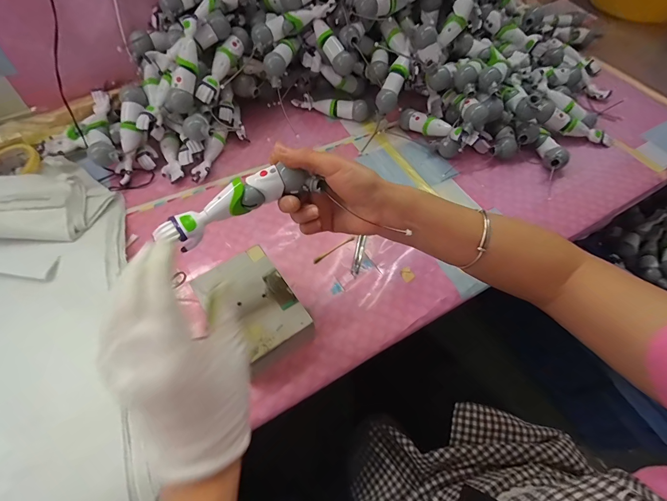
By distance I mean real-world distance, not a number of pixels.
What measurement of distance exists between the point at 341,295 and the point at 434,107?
0.408 metres

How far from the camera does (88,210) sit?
18.57 inches

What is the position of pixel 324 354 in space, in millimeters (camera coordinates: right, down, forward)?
(-11, 125, 392)

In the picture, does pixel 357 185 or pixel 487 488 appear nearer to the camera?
pixel 357 185

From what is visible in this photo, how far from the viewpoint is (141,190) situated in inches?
20.33

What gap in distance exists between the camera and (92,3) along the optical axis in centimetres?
49.8

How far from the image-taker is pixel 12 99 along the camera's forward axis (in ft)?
1.770

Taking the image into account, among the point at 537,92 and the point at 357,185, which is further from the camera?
the point at 537,92

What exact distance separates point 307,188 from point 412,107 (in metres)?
0.412

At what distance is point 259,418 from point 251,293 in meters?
0.134

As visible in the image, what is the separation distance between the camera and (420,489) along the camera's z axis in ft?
1.461

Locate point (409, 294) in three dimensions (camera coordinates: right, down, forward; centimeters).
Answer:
(10.0, 5.8, 43.2)

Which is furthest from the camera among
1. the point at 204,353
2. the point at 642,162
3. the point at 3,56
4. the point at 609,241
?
the point at 609,241

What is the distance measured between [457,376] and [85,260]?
0.627m

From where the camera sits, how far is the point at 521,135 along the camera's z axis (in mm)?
553

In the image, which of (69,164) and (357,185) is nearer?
(357,185)

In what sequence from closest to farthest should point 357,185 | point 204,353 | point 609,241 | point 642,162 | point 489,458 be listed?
point 204,353 < point 357,185 < point 489,458 < point 642,162 < point 609,241

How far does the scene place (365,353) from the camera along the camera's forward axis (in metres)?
0.398

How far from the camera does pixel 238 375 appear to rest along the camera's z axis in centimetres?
22.2

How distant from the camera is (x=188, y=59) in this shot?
484 millimetres

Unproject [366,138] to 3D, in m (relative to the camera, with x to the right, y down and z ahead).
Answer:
(0.060, -0.205, 0.599)

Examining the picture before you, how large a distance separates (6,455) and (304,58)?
26.25 inches

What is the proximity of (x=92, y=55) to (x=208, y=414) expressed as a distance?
649 millimetres
